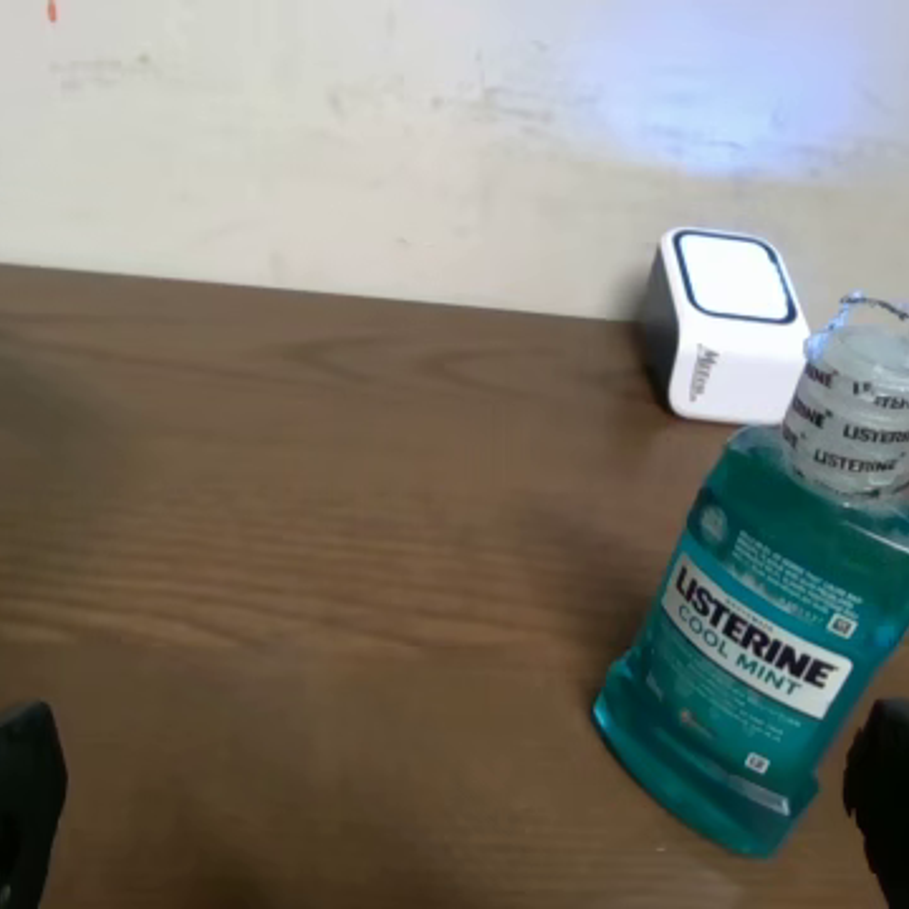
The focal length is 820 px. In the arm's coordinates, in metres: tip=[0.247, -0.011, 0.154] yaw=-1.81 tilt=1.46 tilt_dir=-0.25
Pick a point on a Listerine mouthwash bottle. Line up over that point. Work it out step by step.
Listerine mouthwash bottle: at (781, 629)
Where the gripper would land: below the picture
Offset right in the picture ≈ 0.103 m
Offset up in the picture ≈ 0.104 m
Picture right, in the arm's axes = (cos(yaw), sin(yaw)) = (cos(-1.81), sin(-1.81)) = (-0.237, -0.972)
Picture up, in the arm's axes = (-sin(yaw), cos(yaw)) = (0.972, -0.237)
Move = offset right × picture right + offset up × picture up = 0.103 × (-0.237, -0.972) + 0.104 × (0.972, -0.237) = (0.077, -0.125) m
Goal = tip + move = (0.247, -0.011) + (0.077, -0.125) = (0.324, -0.136) m
Distance to move = √(0.077² + (-0.125)²) = 0.147 m
Lined up before moving (within 0.02 m)? 0.147 ≥ 0.02, so no
